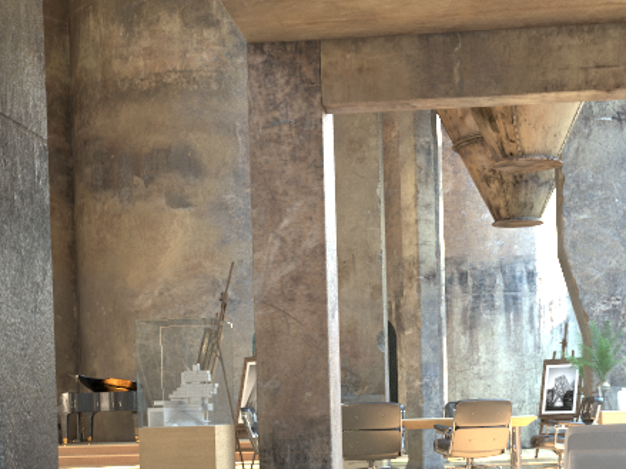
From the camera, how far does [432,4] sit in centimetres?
984

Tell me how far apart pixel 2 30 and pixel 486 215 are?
20.6 metres

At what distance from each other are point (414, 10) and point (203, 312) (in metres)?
15.0

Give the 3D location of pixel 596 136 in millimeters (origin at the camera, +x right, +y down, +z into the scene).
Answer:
(3721, -1270, 16684)

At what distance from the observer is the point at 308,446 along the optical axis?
1024cm

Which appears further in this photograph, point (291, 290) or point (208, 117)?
point (208, 117)

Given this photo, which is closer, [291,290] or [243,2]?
[243,2]

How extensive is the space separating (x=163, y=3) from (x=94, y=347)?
6742mm

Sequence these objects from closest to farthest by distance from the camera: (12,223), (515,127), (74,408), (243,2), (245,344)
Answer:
(12,223), (243,2), (515,127), (74,408), (245,344)

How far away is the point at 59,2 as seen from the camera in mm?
27154

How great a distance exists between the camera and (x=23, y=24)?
149 inches

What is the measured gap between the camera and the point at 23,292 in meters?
3.61

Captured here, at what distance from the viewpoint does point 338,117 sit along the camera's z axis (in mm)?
17724

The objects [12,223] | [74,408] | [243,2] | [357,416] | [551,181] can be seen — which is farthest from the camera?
[74,408]

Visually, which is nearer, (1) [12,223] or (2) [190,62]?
(1) [12,223]

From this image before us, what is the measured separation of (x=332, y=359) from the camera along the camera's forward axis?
34.6 ft

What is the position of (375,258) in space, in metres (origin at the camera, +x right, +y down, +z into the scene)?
(0.87, 0.34, 17.40)

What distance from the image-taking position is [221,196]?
81.0 ft

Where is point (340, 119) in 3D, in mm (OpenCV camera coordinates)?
(384, -1550, 17725)

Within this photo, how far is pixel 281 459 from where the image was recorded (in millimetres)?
10253

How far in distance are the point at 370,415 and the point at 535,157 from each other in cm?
412

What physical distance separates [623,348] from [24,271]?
44.6ft

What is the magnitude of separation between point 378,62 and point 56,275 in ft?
54.8
